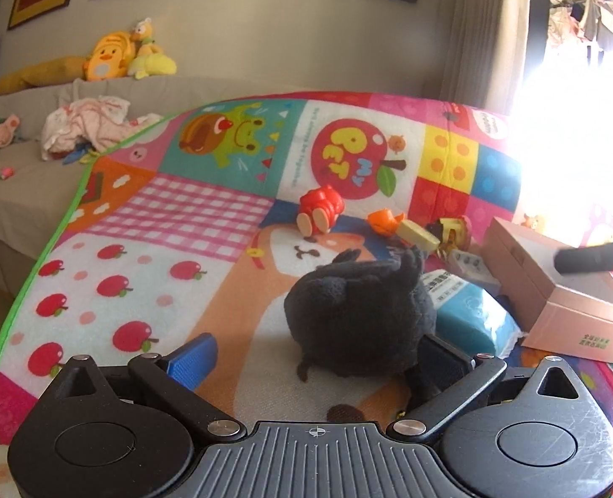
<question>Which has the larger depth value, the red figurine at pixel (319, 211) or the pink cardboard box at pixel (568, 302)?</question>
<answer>The red figurine.</answer>
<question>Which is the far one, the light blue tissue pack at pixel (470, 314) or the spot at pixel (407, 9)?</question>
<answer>The spot at pixel (407, 9).</answer>
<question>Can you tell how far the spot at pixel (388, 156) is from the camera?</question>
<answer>456 millimeters.</answer>
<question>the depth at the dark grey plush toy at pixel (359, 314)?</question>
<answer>163 millimeters.</answer>
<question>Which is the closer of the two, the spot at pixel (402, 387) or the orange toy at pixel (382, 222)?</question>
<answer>The spot at pixel (402, 387).</answer>
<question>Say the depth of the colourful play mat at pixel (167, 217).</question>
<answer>355 millimeters.</answer>
